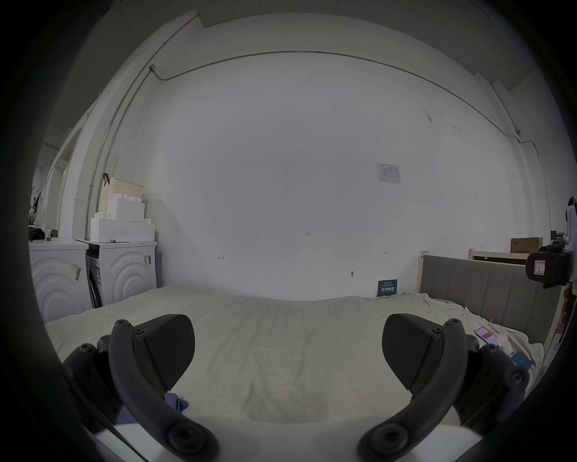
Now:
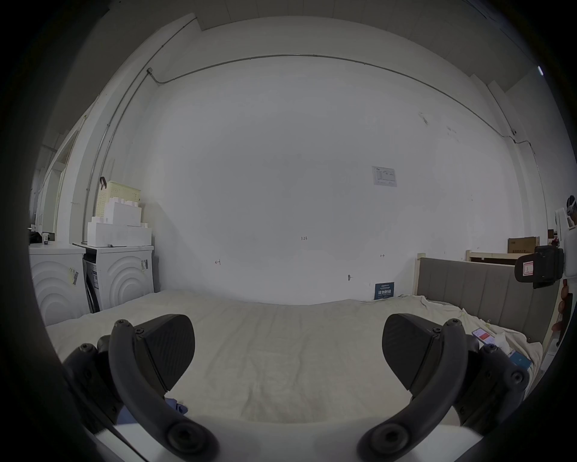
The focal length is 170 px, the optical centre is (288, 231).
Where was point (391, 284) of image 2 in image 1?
[394, 281]
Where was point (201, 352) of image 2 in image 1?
[202, 347]
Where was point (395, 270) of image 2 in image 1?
[399, 267]
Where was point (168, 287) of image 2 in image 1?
[171, 282]
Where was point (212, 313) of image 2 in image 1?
[215, 308]
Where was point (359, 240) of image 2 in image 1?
[363, 237]
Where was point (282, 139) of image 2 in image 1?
[285, 135]
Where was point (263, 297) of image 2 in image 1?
[266, 293]
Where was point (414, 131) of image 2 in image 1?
[418, 128]
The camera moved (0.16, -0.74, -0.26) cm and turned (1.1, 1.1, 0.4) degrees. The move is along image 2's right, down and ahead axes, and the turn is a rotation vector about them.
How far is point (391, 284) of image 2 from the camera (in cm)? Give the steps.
In image 1: (394, 281)
Lens distortion: too large to triangulate
Depth by eye ≈ 114.8 cm
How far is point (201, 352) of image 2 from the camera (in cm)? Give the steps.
In image 1: (202, 347)
Lens distortion: too large to triangulate
Depth by eye ≈ 47.4 cm
